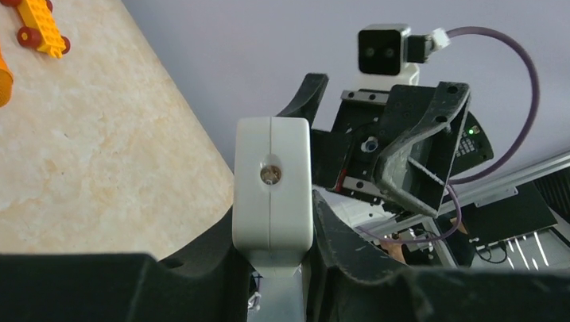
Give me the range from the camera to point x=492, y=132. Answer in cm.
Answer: 82.9 centimetres
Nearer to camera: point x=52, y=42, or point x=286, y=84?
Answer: point x=52, y=42
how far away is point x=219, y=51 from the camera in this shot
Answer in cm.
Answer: 82.0 centimetres
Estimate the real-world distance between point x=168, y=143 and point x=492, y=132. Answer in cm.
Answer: 75.0 centimetres
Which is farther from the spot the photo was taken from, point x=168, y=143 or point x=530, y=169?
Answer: point x=530, y=169
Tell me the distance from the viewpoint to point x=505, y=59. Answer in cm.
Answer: 76.1 centimetres
